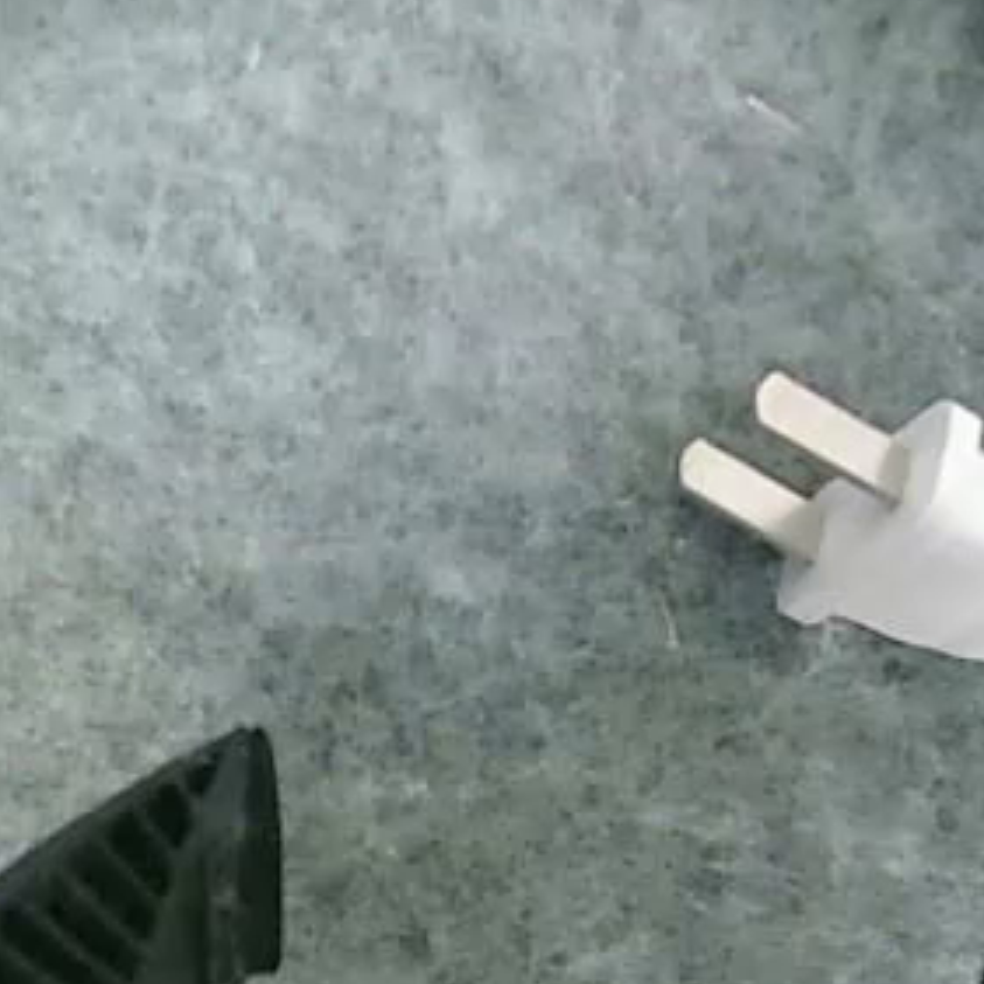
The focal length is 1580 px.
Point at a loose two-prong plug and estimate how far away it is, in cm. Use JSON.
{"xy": [933, 537], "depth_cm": 14.1}
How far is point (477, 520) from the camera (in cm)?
15.5
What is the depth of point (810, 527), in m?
0.157
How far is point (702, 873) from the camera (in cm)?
16.0
